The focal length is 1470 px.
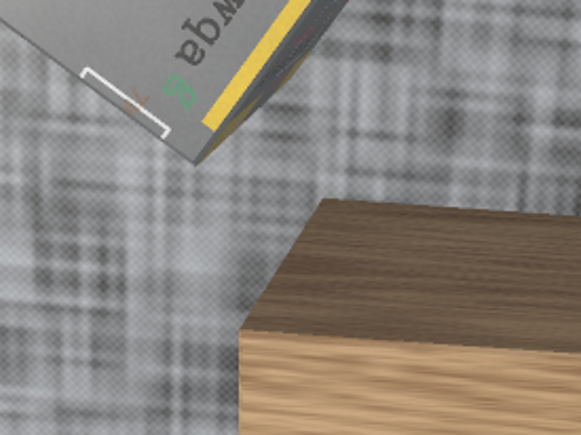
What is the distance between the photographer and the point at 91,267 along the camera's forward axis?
0.338 meters

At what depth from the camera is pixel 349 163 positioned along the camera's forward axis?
322 millimetres

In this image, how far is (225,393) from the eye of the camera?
34.0 cm

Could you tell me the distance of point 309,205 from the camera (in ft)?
1.068

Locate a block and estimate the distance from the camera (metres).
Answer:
[537, 433], 0.233 metres

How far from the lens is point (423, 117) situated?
0.316 meters
